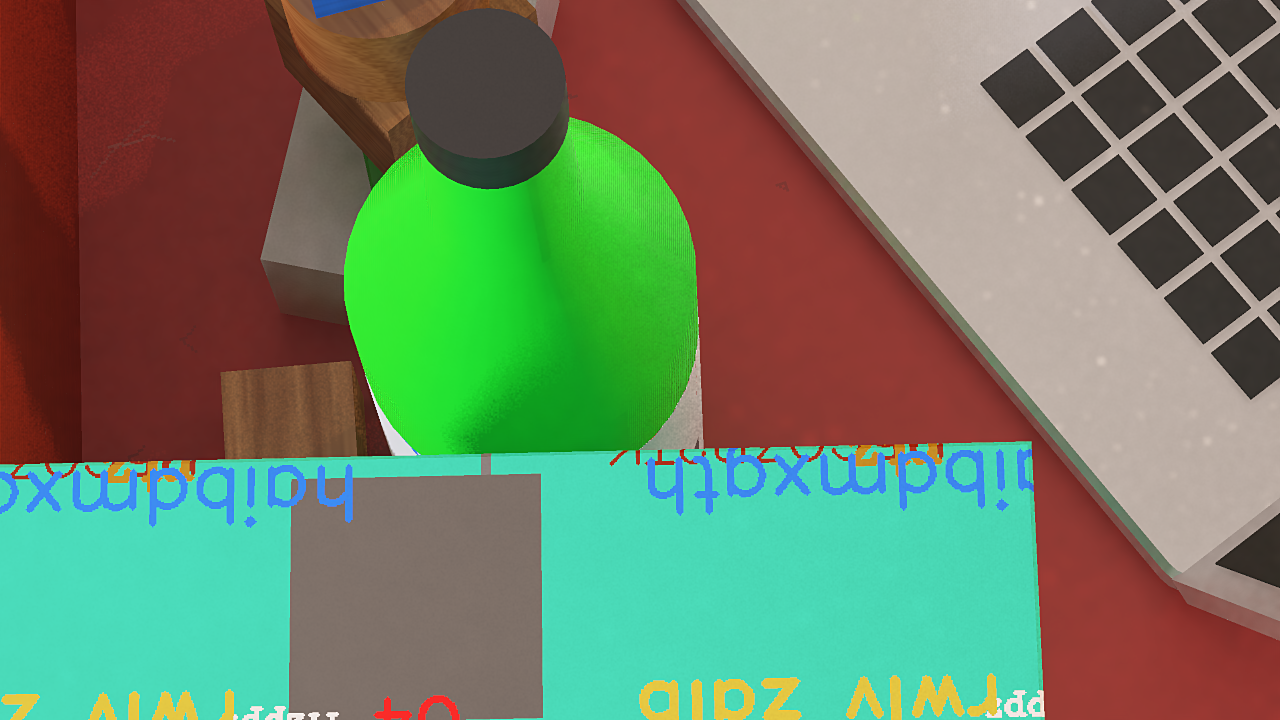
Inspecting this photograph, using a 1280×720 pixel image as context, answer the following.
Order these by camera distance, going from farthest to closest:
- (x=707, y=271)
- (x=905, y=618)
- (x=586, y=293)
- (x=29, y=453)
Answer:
(x=707, y=271), (x=29, y=453), (x=586, y=293), (x=905, y=618)

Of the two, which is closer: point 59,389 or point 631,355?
point 631,355

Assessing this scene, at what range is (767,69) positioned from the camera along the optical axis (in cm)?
102.4

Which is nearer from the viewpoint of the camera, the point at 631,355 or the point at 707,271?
the point at 631,355

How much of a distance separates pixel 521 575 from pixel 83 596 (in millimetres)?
78

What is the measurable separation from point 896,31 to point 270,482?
381 millimetres

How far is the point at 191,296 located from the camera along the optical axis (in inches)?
40.24

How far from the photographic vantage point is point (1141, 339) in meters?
0.999

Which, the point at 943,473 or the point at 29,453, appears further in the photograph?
the point at 29,453

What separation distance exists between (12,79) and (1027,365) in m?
0.270

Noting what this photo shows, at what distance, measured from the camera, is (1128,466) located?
98.9 centimetres

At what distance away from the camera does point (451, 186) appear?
2.409ft

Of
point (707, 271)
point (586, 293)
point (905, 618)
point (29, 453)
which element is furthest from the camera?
point (707, 271)

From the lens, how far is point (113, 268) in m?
1.025

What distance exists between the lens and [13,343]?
916 millimetres

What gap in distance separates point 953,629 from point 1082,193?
0.352 m

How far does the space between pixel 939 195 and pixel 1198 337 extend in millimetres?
77

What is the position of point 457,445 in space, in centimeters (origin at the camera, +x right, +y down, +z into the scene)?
(-3.9, 1.8, 82.3)

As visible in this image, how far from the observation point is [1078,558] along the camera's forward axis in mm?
995

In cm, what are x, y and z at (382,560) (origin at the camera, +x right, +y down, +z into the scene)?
(-4.6, 3.6, 68.3)

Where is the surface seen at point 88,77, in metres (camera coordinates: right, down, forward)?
(-0.150, -0.077, 1.041)

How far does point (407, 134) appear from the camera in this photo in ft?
3.026

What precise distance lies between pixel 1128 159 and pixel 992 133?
3.6 cm
